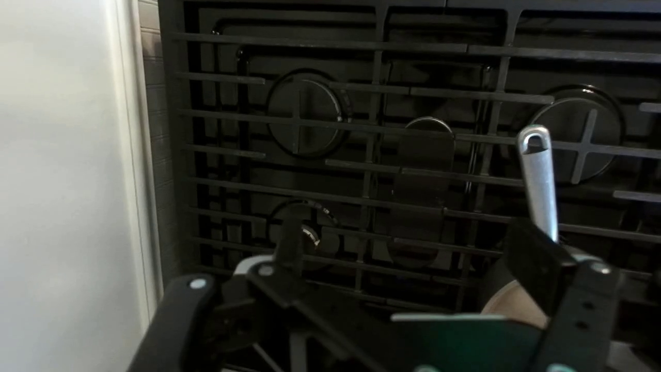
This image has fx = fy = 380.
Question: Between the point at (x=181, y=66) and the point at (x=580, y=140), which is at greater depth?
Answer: point at (x=181, y=66)

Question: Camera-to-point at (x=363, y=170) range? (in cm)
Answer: 51.2

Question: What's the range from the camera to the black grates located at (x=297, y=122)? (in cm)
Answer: 51.6

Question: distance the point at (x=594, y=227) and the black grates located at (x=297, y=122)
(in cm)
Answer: 39.5

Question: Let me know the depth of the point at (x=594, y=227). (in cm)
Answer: 46.2

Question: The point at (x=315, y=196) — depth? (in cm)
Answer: 54.1

